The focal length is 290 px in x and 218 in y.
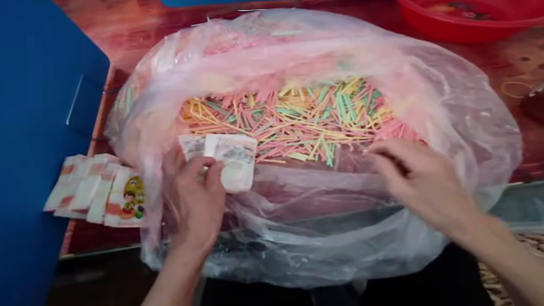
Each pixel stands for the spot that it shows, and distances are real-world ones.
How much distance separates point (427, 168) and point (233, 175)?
0.246 m

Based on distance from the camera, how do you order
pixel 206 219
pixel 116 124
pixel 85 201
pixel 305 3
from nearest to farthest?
pixel 206 219 < pixel 85 201 < pixel 116 124 < pixel 305 3

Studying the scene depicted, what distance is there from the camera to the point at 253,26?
50.9 centimetres

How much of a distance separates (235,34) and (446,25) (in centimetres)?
41.0

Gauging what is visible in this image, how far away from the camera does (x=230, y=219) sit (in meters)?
0.428

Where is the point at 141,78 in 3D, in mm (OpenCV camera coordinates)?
(-218, -163, 447)

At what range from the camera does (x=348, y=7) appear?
2.037 feet

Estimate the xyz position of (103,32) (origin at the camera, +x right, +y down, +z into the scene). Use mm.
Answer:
(-440, -414, 666)

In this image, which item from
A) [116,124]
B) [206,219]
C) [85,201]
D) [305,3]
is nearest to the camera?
[206,219]

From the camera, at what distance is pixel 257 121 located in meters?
0.495

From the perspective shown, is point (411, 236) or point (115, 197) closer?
point (411, 236)

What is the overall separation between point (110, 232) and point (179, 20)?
0.639m

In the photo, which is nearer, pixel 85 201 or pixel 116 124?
pixel 85 201

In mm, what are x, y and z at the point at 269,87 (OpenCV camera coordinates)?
(-4, -146, 468)

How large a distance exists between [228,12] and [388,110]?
524 mm

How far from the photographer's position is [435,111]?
0.424 meters

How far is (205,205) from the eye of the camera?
34.7cm

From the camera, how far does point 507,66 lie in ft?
1.728

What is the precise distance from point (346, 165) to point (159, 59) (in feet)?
1.257

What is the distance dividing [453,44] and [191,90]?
53.8cm

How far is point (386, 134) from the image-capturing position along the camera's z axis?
45.5 centimetres

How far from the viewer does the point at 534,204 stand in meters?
1.125

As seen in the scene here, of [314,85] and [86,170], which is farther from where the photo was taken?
[314,85]
